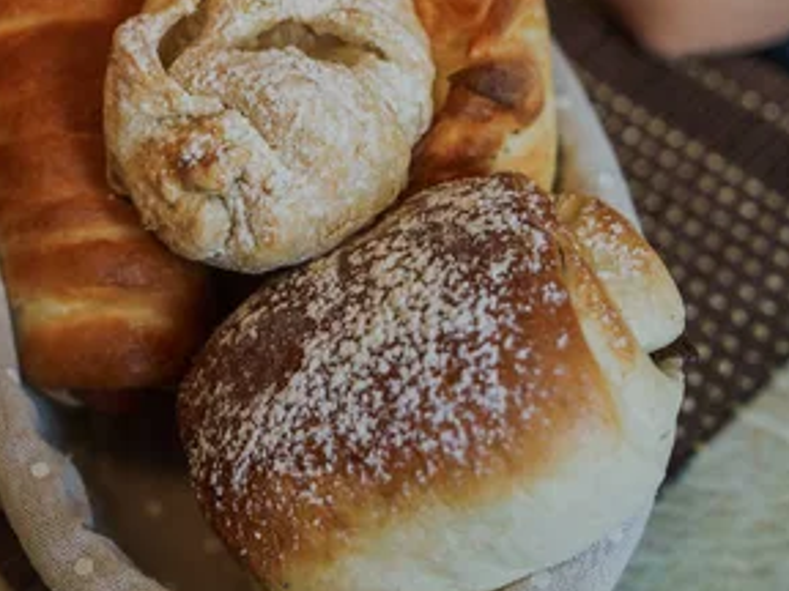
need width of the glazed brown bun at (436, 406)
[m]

approx. 0.11 meters

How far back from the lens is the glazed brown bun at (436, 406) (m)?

approx. 0.39 meters

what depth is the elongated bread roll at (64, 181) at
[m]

approx. 0.44 meters

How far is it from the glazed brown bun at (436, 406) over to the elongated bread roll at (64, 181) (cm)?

approx. 10 centimeters

